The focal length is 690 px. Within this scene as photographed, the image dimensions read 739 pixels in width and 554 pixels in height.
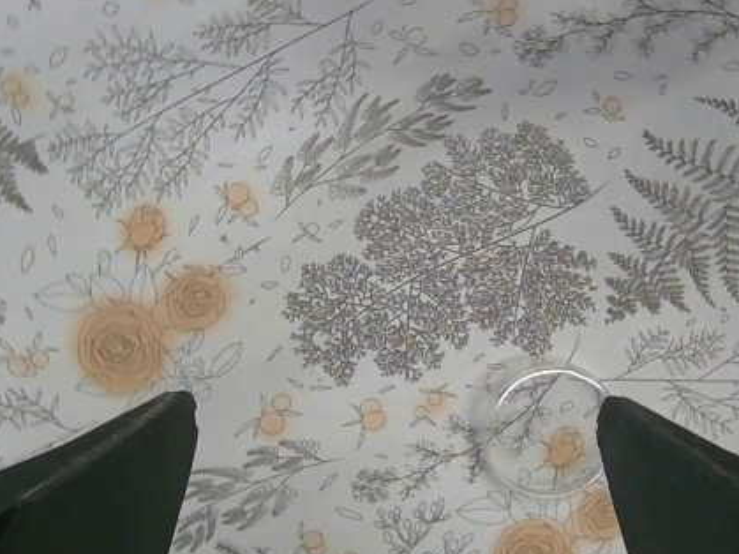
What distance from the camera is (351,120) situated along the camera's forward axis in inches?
12.51

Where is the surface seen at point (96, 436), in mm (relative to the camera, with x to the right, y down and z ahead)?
(-45, 27, 115)

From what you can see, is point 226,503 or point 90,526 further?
point 226,503

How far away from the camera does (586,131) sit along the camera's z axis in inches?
12.48

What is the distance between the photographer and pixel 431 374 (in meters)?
0.322

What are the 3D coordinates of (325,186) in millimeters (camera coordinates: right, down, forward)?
(-20, -41, 319)

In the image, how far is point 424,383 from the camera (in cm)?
32.2

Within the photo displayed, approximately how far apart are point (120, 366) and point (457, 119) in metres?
0.192

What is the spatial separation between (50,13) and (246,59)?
3.44 inches

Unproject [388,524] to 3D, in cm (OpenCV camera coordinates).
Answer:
(0.9, 11.9, 32.5)

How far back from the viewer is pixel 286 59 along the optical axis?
317 mm

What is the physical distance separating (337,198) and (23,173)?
0.462 feet

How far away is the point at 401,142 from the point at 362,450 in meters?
0.144

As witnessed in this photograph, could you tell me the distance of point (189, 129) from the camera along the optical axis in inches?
12.53

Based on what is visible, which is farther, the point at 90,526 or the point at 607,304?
the point at 607,304

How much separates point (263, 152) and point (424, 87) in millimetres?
78

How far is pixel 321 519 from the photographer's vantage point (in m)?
0.325

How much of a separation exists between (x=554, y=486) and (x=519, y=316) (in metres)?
0.084

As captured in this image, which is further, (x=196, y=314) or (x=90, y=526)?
(x=196, y=314)

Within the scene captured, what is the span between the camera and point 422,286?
0.320 metres

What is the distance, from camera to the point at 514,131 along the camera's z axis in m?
0.317
